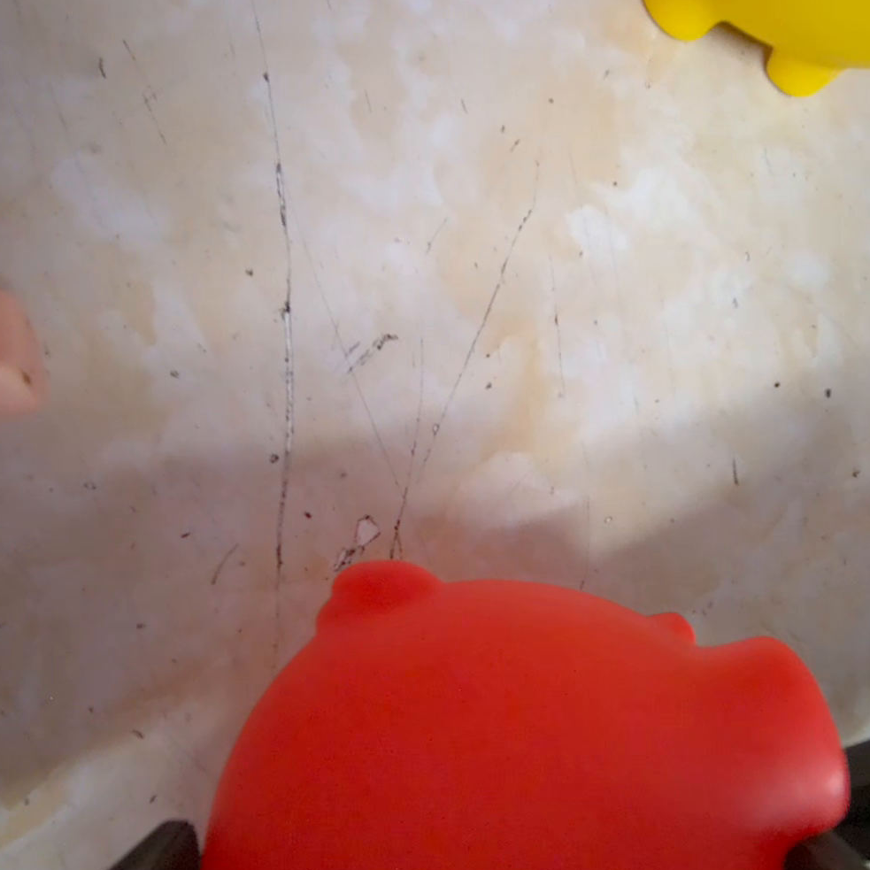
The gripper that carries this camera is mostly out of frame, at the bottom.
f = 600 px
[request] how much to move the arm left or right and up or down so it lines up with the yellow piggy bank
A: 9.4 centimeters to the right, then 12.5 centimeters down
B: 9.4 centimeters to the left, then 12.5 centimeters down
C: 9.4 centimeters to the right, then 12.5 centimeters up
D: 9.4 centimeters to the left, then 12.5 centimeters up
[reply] C: 9.4 centimeters to the right, then 12.5 centimeters up
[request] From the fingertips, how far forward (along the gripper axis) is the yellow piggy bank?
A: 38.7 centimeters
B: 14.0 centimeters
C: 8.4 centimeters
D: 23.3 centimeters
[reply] B: 14.0 centimeters
